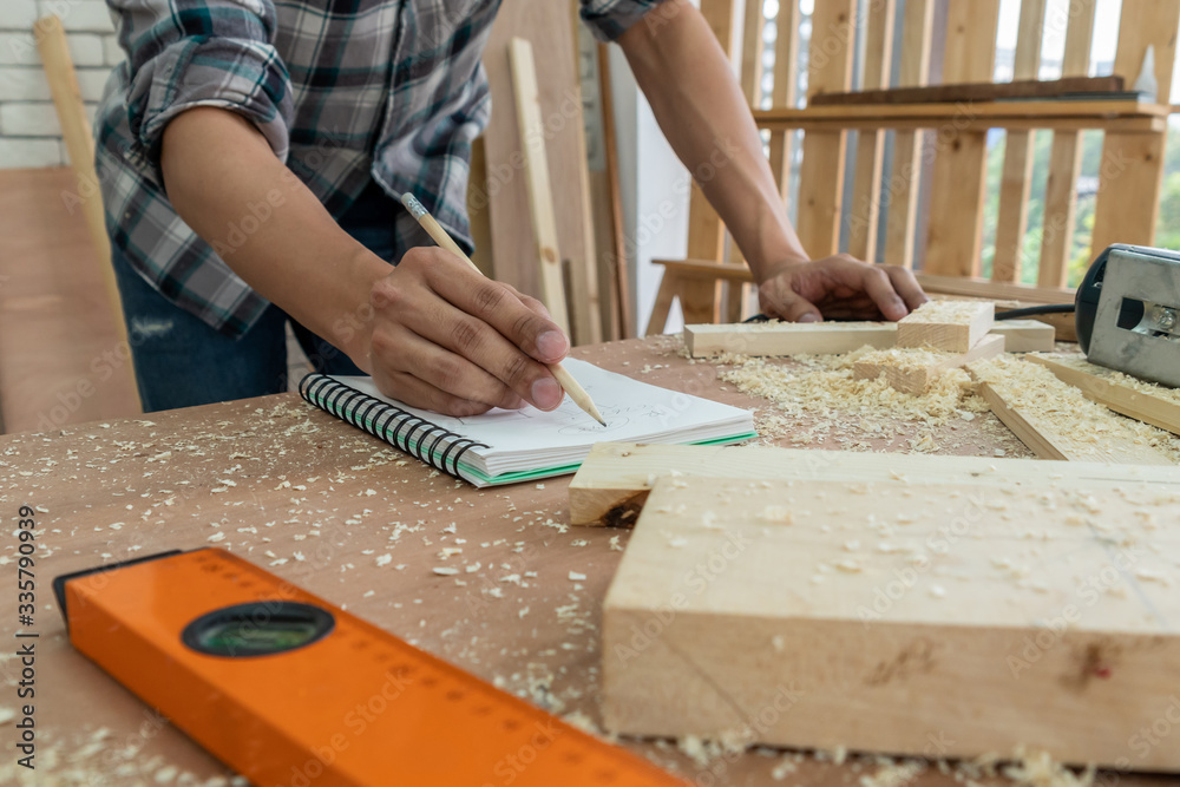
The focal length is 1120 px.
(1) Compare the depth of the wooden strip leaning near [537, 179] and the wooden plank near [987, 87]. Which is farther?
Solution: The wooden strip leaning is deeper.
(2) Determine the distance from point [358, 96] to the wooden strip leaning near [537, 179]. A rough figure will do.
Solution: ~70 centimetres
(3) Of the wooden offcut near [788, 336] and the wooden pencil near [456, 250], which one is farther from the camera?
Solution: Probably the wooden offcut.
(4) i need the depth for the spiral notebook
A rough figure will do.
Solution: Close to 54 centimetres.
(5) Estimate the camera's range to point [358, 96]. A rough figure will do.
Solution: Maybe 75 centimetres.
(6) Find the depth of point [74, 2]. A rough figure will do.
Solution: Maybe 117 centimetres.
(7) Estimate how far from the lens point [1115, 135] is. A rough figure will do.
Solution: It's about 116 centimetres away.
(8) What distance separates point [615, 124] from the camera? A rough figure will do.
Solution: Approximately 165 centimetres.
